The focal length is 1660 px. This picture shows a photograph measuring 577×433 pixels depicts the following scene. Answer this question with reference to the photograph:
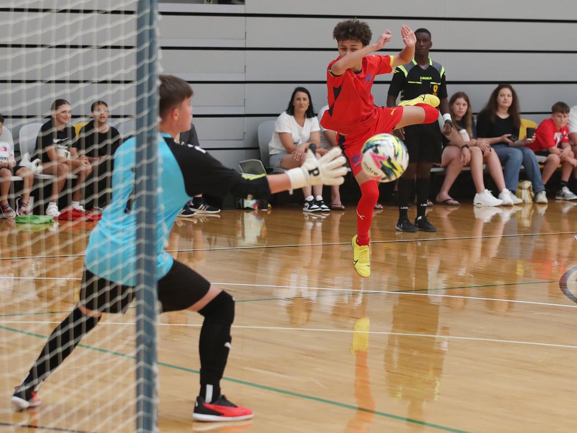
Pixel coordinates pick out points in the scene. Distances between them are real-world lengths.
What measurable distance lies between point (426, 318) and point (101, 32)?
851cm

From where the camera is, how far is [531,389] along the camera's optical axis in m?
7.15

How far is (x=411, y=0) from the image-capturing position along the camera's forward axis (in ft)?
71.2

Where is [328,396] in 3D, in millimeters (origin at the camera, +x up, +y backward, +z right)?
(-748, -6899, 165)

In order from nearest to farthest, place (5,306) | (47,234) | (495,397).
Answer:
(495,397)
(5,306)
(47,234)

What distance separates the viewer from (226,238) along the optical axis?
49.4 ft

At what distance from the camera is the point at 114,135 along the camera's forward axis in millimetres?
16522

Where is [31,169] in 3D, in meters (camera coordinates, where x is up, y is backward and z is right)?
(0.47, -16.57, -2.57)

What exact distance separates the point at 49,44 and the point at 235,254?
195 inches

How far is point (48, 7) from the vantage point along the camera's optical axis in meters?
16.4

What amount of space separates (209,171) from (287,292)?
498 centimetres

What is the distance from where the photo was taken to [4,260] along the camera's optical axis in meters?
12.6

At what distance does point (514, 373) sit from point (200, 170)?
2296 mm

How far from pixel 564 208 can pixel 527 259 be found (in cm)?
716

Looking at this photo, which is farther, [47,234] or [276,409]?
[47,234]

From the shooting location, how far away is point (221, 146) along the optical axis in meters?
20.3

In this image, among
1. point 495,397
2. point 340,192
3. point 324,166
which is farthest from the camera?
point 340,192

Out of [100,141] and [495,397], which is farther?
[100,141]

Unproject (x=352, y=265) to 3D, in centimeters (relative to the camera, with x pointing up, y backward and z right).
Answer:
(-38, -1281, 49)

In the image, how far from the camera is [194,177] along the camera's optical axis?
5.95m

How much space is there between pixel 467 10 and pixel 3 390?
53.4 ft

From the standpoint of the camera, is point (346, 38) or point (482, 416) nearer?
point (482, 416)

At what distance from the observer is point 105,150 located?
16.6m
